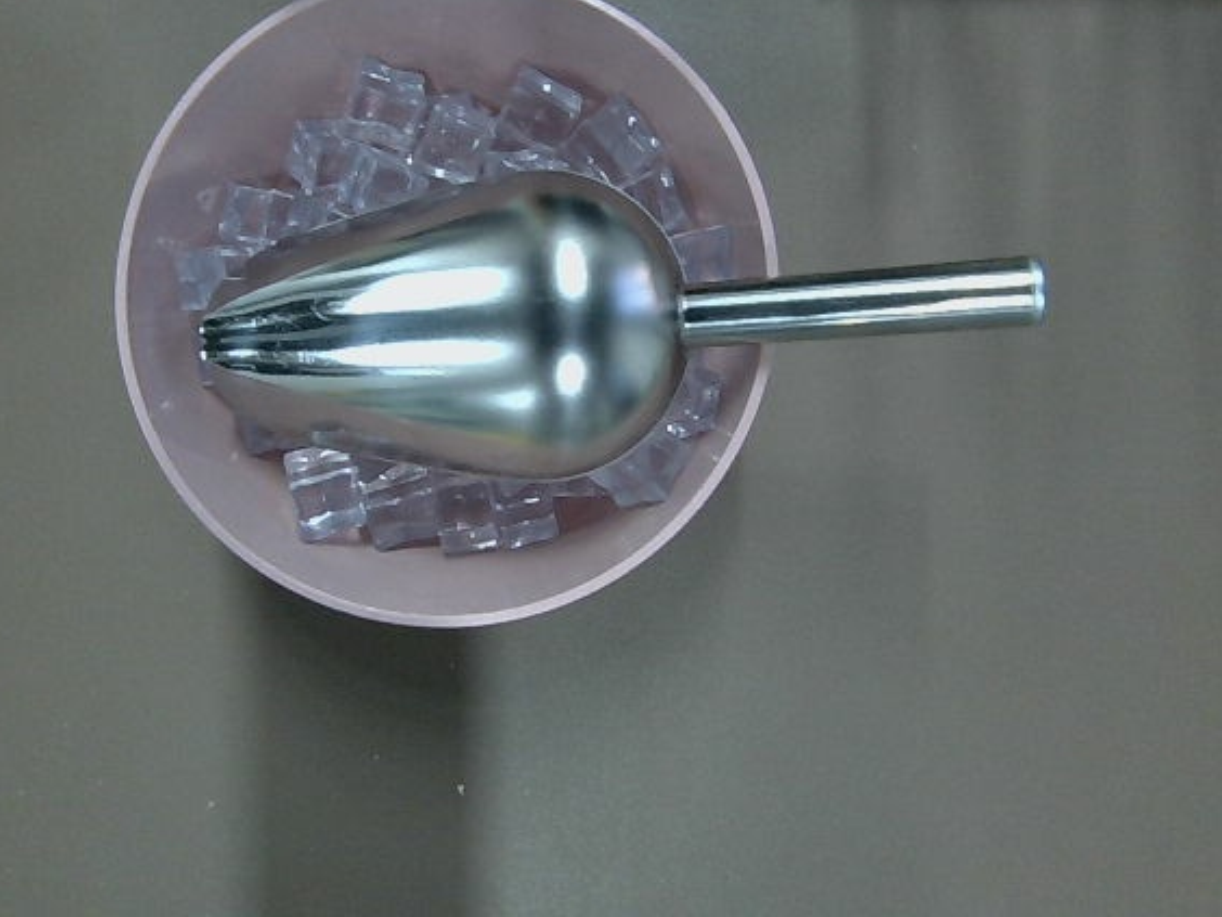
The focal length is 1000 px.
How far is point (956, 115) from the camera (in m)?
0.388
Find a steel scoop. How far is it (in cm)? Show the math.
Position in the image: (503, 326)
Edge pixels: (578, 176), (655, 420)
Apparent size = sqrt((655 - 578)^2 + (420 - 176)^2) = 256 px
Real size ≈ 7.4 cm
Distance from the camera = focal length * real size / apparent size = 1000 * 7.4 / 256 = 28.9 cm
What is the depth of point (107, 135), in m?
0.406
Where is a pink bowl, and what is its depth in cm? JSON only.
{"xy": [451, 22], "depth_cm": 32.6}
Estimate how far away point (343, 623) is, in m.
0.393
